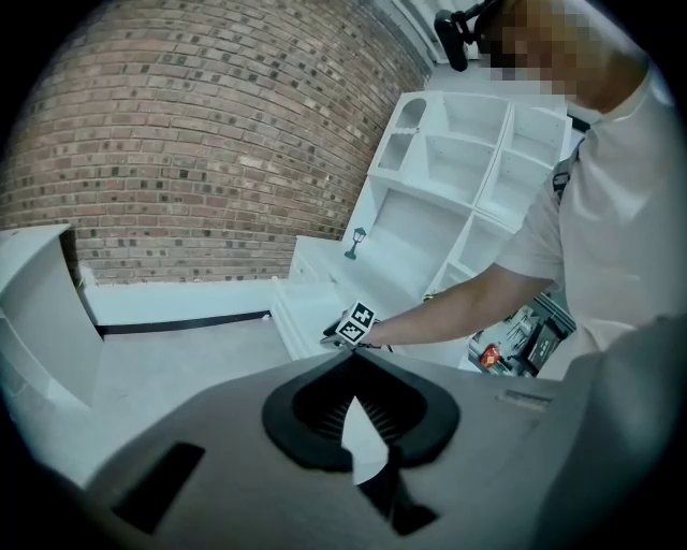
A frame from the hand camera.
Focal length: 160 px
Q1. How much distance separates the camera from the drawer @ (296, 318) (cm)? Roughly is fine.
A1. ~44 cm

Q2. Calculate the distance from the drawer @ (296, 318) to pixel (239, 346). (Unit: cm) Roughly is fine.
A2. ~88 cm

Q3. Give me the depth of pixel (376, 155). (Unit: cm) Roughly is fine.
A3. ~94 cm

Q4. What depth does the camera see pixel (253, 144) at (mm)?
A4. ~625 mm

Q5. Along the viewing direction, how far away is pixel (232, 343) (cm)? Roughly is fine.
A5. ~94 cm

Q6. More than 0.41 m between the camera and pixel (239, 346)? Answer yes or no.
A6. Yes

